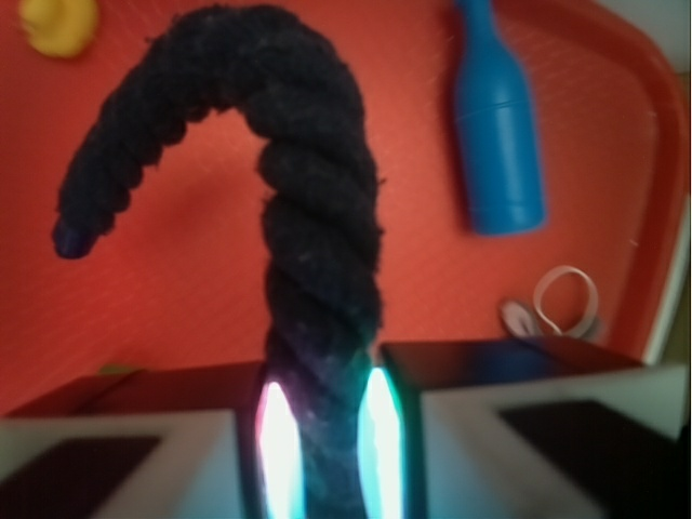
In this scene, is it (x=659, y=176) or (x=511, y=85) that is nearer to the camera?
(x=511, y=85)

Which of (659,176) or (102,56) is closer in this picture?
(102,56)

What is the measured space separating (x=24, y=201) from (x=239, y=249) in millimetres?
108

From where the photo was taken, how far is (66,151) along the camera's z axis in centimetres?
16.0

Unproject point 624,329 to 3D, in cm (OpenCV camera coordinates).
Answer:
(18.9, 4.1, 21.3)

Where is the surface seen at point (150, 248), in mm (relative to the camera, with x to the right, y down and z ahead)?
(-88, -8, 173)

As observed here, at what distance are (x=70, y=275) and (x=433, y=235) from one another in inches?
7.36

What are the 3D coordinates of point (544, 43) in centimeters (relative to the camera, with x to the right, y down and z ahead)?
(11.3, -11.6, 17.4)

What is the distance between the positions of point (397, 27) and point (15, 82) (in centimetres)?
18.4

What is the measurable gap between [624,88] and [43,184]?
0.314 metres

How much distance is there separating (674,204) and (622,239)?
4.4 cm

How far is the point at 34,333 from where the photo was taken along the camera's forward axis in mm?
176

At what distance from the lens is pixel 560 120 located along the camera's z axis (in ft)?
0.605

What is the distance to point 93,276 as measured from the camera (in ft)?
0.568

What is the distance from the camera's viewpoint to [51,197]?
164mm

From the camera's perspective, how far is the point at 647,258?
207 mm

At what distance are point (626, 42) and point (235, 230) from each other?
0.778 feet

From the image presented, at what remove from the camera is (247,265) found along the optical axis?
18.0 centimetres

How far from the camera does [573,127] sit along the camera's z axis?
0.186m

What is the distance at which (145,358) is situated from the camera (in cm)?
18.4
